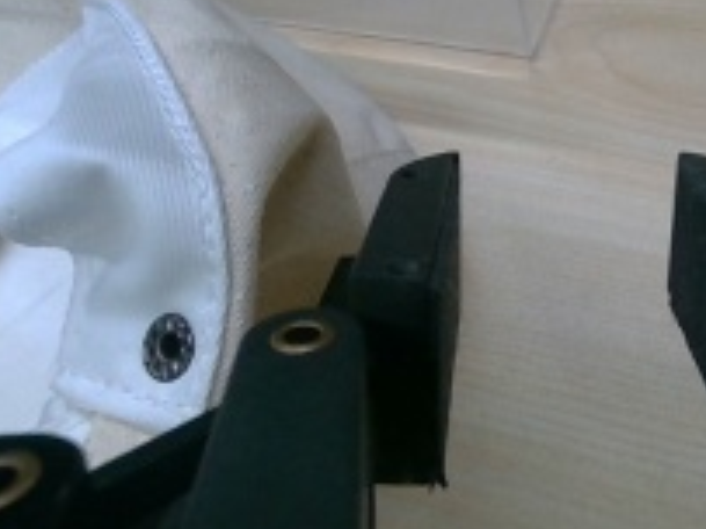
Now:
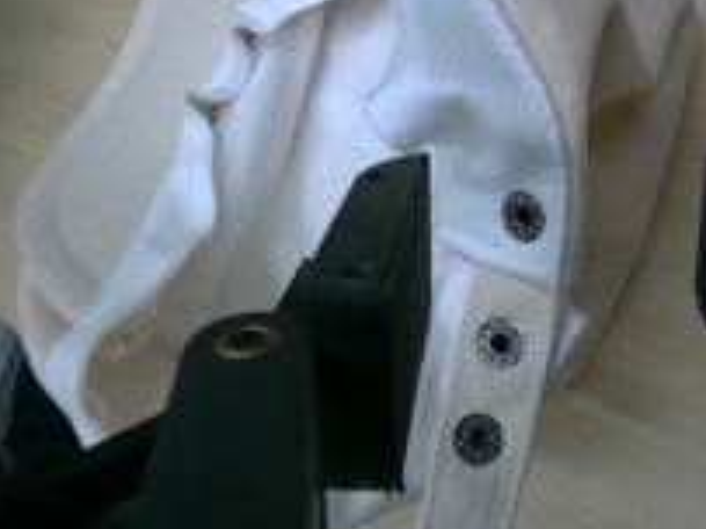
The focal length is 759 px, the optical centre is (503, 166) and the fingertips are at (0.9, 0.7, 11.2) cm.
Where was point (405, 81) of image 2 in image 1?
[37, 144]
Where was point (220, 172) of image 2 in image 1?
out of view
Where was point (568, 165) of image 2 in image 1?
[230, 269]
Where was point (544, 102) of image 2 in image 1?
[209, 188]
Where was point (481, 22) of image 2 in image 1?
[156, 105]
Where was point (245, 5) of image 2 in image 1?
out of view
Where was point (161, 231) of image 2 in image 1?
out of view
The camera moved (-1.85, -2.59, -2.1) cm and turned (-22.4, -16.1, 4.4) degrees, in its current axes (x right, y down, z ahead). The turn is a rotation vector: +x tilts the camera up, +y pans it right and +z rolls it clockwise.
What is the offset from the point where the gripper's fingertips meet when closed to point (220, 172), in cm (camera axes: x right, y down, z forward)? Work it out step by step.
Match in image 1: out of view, so can't triangulate
Depth by eye ≈ 25.6 cm
Right of the camera = (x - centre x) · depth / focal length = (220 - 503) · 25.6 / 759 = -9.5 cm
Down from the camera = (y - centre y) · depth / focal length = (172 - 166) · 25.6 / 759 = 0.2 cm
Offset = (right, down, depth) - fingertips = (-9.5, 0.2, 25.6) - (0.9, 0.7, 11.2) = (-10.4, -0.5, 14.4) cm
Would the fingertips close on that exact spot? no
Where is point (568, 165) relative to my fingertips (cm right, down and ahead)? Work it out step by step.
Match in image 1: (230, 269)
Lens distortion: small
Without the rotation = (230, 269) rotated by (22.4, 16.1, -4.4) degrees = (450, -20)
Shift in y = -20 - 165 = -185 px
Pixels from centre = -20 - 166 = -186 px
Depth = (focal length · move down - pixels from centre · move ahead) / shift = (759 · (-2.59) - (-186) · (-2.1)) / (-185) = (-1965.81 - 390.6) / (-185) = -2356.41 / (-185) = 12.7 cm
Right of the camera = (x - centre x) · depth / focal length = (568 - 503) · 12.7 / 759 = 1.1 cm
Down from the camera = (y - centre y) · depth / focal length = (165 - 166) · 12.7 / 759 = 0.0 cm
Offset = (right, down, depth) - fingertips = (1.1, 0.0, 12.7) - (0.9, 0.7, 11.2) = (0.2, -0.7, 1.5) cm
Would the fingertips close on that exact spot? no
